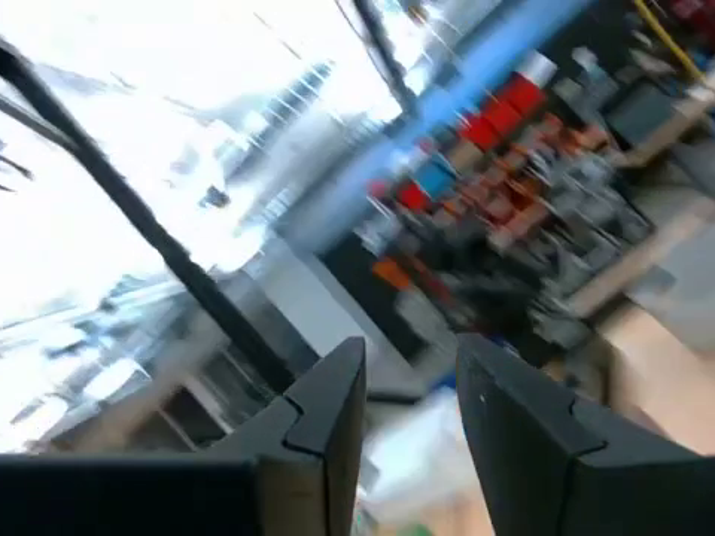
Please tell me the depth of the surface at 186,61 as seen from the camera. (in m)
3.02
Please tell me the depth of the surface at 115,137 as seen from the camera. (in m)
3.03
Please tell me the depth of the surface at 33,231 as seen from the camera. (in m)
3.07
